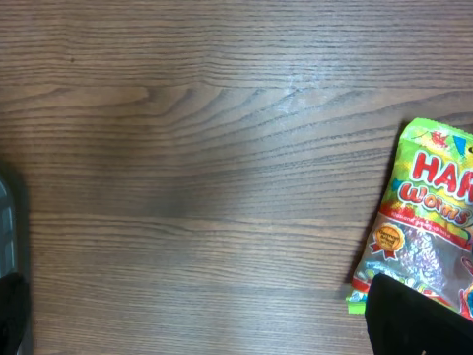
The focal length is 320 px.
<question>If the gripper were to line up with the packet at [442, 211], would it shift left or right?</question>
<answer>Right.</answer>
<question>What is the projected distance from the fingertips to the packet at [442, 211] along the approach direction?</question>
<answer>6.2 inches.</answer>
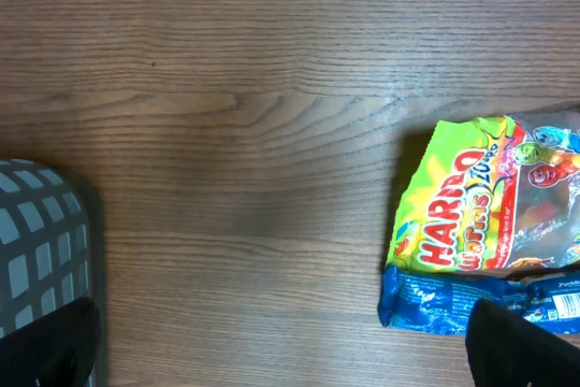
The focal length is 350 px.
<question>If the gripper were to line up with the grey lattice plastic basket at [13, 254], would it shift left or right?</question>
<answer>Left.</answer>
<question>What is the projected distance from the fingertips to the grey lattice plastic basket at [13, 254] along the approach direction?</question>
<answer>3.6 inches.</answer>
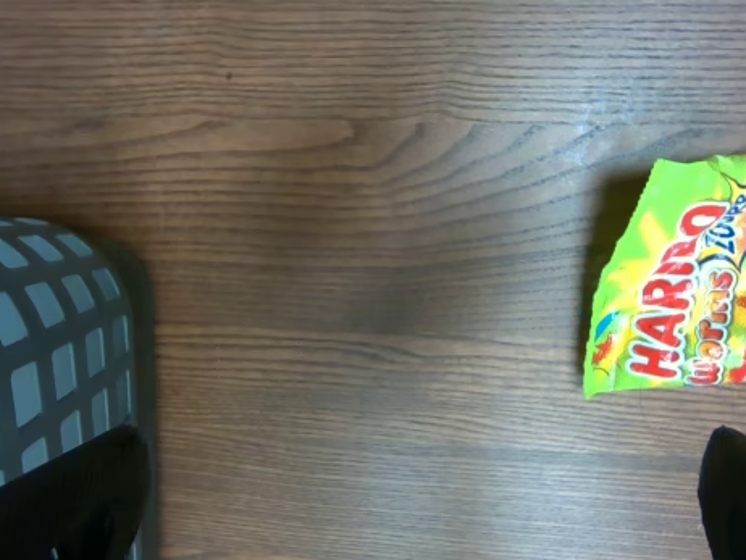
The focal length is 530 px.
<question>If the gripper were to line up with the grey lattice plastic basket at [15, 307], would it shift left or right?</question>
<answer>Left.</answer>
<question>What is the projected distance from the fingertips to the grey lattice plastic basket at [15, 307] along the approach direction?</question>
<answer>4.0 inches.</answer>
